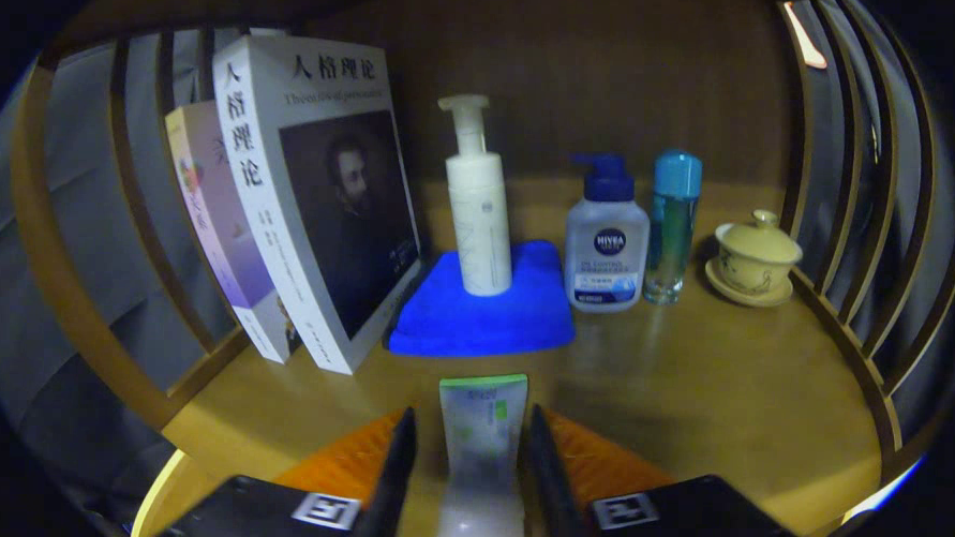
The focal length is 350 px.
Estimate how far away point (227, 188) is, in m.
0.19
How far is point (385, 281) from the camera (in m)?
0.28
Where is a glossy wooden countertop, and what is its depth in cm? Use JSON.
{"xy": [698, 391], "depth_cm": 18.1}
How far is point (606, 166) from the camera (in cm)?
21.2
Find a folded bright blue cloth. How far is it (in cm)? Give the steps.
Position in the image: (482, 316)
Endpoints: (401, 313), (564, 292)
Size in the image = √((564 − 401)² + (313 − 292)²) = 164 px
Real size ≈ 12.5 cm
Depth = focal length × real size / size in the image = 350 × 12.5 / 164 = 26.7 cm
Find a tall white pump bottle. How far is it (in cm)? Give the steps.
Position in the image: (476, 198)
Endpoints: (450, 198), (505, 192)
Size in the image = √((505 − 450)² + (198 − 192)²) = 55 px
Real size ≈ 4.2 cm
Depth = focal length × real size / size in the image = 350 × 4.2 / 55 = 26.7 cm
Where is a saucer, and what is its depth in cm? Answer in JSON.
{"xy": [747, 297], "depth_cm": 23.1}
